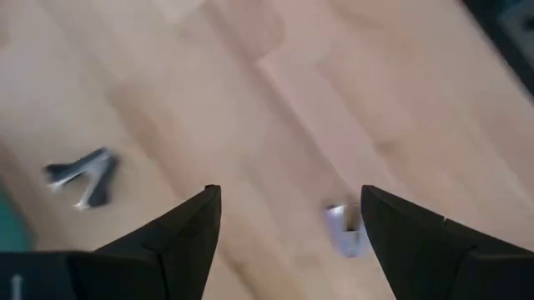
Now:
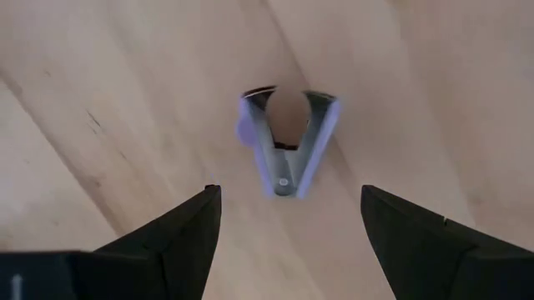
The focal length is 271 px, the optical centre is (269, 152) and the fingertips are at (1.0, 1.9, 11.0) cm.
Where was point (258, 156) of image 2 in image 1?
[337, 237]
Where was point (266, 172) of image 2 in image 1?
[341, 246]
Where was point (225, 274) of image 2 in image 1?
out of view
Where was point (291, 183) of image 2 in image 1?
[354, 249]
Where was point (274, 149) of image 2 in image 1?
[345, 232]
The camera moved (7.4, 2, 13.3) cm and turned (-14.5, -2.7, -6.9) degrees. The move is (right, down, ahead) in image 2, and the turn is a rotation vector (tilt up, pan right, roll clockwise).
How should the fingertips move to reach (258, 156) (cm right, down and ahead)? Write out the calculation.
In image 1: (337, 237)
Lens distortion: small
Without the rotation = (337, 237) rotated by (14.5, 2.7, 6.9) degrees = (341, 174)
Parallax in x = 341 - 258 = 83 px
Pixels from centre = 341 - 269 = 72 px
Depth = (focal length × move right - pixels from centre × move ahead) / parallax = (271 × 7.4 - 72 × 13.3) / 83 = (2005.4 - 957.6) / 83 = 1047.8 / 83 = 12.6 cm
Right of the camera = (x - centre x) × depth / focal length = (258 - 269) × 12.6 / 271 = -0.5 cm
Down from the camera = (y - centre y) × depth / focal length = (156 - 152) × 12.6 / 271 = 0.2 cm
Offset = (right, down, depth) - fingertips = (-0.5, 0.2, 12.6) - (1.0, 1.9, 11.0) = (-1.5, -1.7, 1.6) cm
If I closed now, would that point be between the fingertips? no
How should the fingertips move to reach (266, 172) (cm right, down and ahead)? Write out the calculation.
In image 1: (341, 246)
Lens distortion: small
Without the rotation = (341, 246) rotated by (14.5, 2.7, 6.9) degrees = (343, 183)
Parallax in x = 343 - 266 = 77 px
Pixels from centre = 343 - 269 = 74 px
Depth = (focal length × move right - pixels from centre × move ahead) / parallax = (271 × 7.4 - 74 × 13.3) / 77 = (2005.4 - 984.2) / 77 = 1021.2 / 77 = 13.3 cm
Right of the camera = (x - centre x) × depth / focal length = (266 - 269) × 13.3 / 271 = -0.1 cm
Down from the camera = (y - centre y) × depth / focal length = (172 - 152) × 13.3 / 271 = 1.0 cm
Offset = (right, down, depth) - fingertips = (-0.1, 1.0, 13.3) - (1.0, 1.9, 11.0) = (-1.1, -0.9, 2.3) cm
If I closed now, would that point be between the fingertips? no
